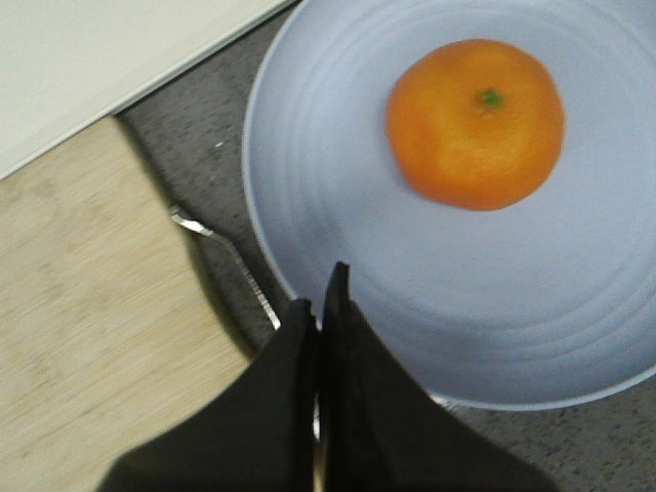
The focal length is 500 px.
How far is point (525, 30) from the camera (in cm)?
25.5
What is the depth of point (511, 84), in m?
0.20
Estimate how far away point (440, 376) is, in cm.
22.3
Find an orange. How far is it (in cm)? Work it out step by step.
Position in the image: (475, 123)
Opposite edges: (393, 153), (559, 98)
Apparent size = sqrt((559 - 393)**2 + (153 - 98)**2) = 175 px
Actual size ~ 6.9 cm
Depth = focal length * actual size / apparent size = 500 * 6.9 / 175 = 19.7 cm
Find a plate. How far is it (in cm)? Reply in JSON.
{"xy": [518, 306], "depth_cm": 23.7}
